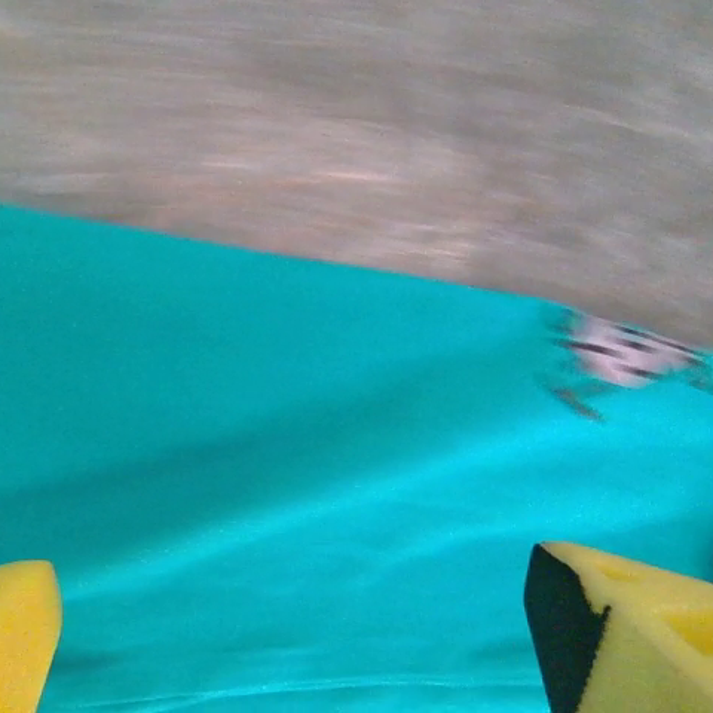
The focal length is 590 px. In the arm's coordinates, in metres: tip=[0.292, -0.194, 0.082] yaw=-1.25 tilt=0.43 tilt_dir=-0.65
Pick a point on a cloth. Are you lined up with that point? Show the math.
Cloth: pixel (287, 474)
Going straight down, the gripper lands at: (204, 442)
Error right in the image ≈ 0.022 m
Error up in the image ≈ -0.011 m
Image right, in the arm's axes = (cos(yaw), sin(yaw)) = (cos(-1.25), sin(-1.25)) = (0.315, -0.949)
Image up, in the arm's axes = (-sin(yaw), cos(yaw)) = (0.949, 0.315)
Move = error right · image right + error up · image up = 0.022 · (0.315, -0.949) + (-0.011) · (0.949, 0.315) = (-0.004, -0.024) m
New position = tip + move = (0.292, -0.194) + (-0.004, -0.024) = (0.288, -0.218) m
Length of the move = √((-0.004)² + (-0.024)²) = 0.024 m
Lined up (within 0.02 m)? 0.024 ≥ 0.02, so no
